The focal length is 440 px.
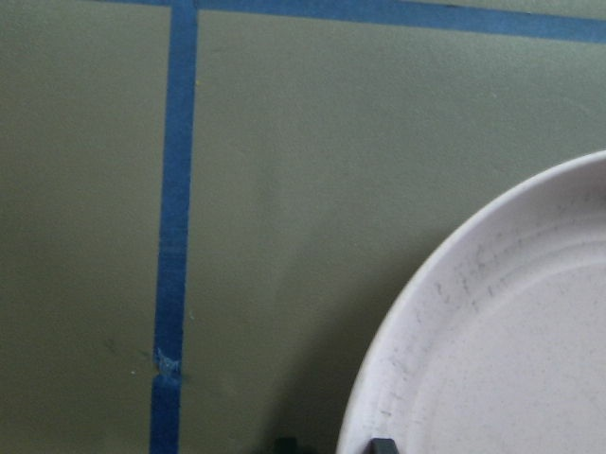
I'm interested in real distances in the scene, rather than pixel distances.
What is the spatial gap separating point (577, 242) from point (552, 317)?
0.093 ft

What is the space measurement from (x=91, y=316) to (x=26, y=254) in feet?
0.102

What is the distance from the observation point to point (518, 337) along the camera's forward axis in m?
0.157

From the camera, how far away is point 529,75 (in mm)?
174

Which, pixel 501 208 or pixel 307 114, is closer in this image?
pixel 501 208

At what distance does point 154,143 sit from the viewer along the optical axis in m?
0.159

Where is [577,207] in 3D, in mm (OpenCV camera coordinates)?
(94, -8, 151)

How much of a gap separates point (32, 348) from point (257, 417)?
0.082 meters

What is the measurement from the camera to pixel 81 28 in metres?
0.158

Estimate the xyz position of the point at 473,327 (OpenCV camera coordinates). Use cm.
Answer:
(6.0, 3.4, 15.4)

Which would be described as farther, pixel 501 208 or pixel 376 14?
pixel 376 14

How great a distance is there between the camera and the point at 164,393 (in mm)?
156

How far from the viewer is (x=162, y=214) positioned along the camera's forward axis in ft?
0.519

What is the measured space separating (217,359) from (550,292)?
122 mm

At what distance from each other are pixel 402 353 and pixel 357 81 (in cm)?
10.0

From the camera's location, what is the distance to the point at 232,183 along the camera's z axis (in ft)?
0.528

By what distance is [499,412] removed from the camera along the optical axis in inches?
6.07

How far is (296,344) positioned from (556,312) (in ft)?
0.310

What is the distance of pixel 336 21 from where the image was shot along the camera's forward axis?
0.167 meters

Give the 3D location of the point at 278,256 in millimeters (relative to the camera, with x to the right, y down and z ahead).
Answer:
(-9, 10, 162)
